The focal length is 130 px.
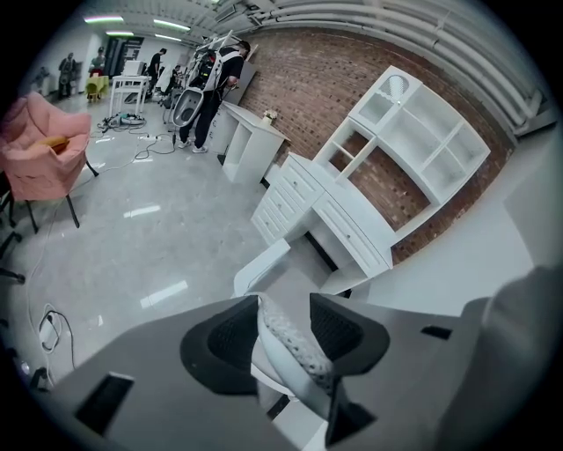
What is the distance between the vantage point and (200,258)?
2.669 feet

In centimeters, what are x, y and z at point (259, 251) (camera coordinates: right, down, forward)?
(-20.7, 20.3, 111.9)

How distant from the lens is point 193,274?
0.727m

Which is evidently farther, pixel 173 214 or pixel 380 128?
pixel 173 214

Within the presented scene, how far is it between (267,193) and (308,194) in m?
0.372

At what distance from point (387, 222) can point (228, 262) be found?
1444 mm

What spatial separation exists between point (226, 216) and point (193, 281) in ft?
2.079

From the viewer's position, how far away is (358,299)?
109.7 cm

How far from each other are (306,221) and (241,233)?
0.571m

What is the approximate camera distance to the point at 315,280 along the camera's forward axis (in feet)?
4.142

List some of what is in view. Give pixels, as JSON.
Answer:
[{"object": "backrest", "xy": [295, 349]}]

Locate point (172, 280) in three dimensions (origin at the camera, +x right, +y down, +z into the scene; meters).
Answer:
(-0.661, 0.316, 0.632)

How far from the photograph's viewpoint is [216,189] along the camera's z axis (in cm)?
129.6

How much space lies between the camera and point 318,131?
49.88 inches

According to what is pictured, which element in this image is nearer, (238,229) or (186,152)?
(238,229)

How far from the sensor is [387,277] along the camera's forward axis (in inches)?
40.73

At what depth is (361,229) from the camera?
27.11 inches

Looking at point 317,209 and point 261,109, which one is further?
point 261,109
